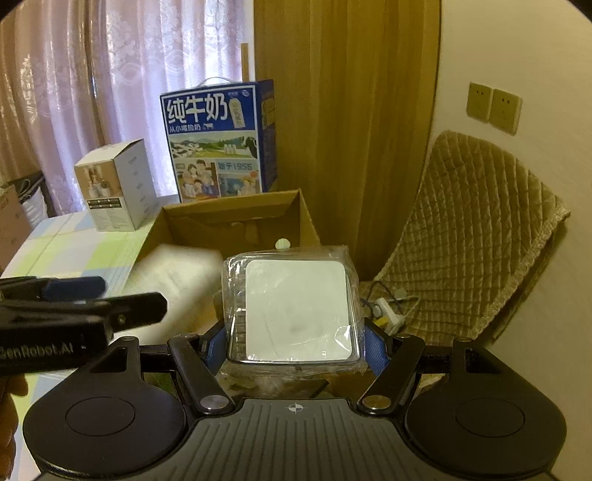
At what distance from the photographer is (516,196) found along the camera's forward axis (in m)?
0.369

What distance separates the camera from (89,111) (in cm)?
95.8

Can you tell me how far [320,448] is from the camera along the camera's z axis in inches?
1.73

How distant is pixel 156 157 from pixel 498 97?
1.384 m

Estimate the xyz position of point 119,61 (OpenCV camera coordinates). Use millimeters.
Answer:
(-832, -926, 871)

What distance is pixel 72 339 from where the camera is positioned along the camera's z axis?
0.076m

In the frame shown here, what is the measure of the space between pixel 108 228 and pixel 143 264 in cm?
35.0

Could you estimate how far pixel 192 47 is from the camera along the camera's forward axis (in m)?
0.948

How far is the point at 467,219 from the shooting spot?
0.506 metres

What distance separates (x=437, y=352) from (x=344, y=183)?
672mm

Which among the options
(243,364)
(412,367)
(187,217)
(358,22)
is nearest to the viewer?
(412,367)

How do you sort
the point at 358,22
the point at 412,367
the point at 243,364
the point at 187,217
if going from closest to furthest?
the point at 412,367 < the point at 243,364 < the point at 187,217 < the point at 358,22

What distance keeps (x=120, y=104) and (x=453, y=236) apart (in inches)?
57.92

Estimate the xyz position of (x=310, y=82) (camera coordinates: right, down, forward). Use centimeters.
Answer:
(3.4, -38.4, 52.7)

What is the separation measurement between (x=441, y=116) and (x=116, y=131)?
1.398m

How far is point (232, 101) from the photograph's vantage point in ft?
1.363

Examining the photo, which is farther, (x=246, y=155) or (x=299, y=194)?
(x=246, y=155)

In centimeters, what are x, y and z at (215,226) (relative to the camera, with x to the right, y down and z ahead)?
(-11.3, -4.3, 38.1)

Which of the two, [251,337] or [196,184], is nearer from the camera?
[251,337]

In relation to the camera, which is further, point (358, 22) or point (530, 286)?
point (358, 22)

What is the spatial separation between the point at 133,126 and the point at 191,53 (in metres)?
0.458

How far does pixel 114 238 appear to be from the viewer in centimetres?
50.7

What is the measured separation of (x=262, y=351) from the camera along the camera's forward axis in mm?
112
